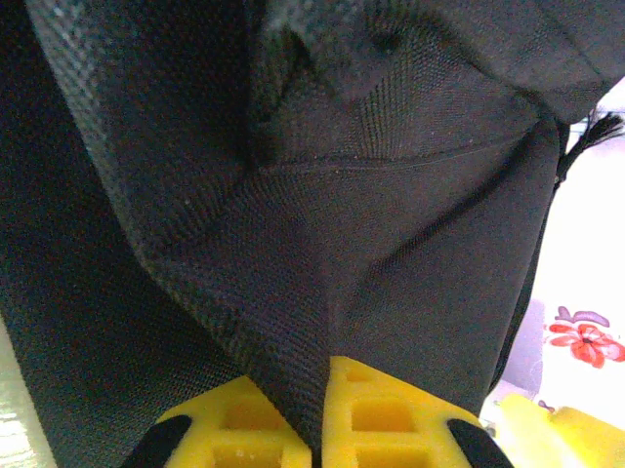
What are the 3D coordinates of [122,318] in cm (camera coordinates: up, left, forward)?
(-1.7, 3.8, 7.6)

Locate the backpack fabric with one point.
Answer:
(293, 321)

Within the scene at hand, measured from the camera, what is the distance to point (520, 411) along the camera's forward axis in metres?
0.247

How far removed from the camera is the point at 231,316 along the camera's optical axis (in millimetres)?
60

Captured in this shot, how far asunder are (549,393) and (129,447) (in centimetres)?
72.8

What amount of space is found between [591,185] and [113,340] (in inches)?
30.93

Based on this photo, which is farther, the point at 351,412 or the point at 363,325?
the point at 363,325

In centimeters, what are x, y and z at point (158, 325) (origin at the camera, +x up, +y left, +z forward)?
(-1.9, 3.1, 7.8)

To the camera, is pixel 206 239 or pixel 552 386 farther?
pixel 552 386

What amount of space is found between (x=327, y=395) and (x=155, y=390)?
0.122 ft

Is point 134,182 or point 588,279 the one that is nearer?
point 134,182

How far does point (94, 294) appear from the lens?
0.241ft

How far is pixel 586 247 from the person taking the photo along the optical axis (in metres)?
0.642

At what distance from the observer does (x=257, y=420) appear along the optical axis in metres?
0.071

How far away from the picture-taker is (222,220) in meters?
0.070

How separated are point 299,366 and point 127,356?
0.038 metres

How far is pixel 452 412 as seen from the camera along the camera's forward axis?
65 millimetres

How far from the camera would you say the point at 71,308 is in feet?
0.238
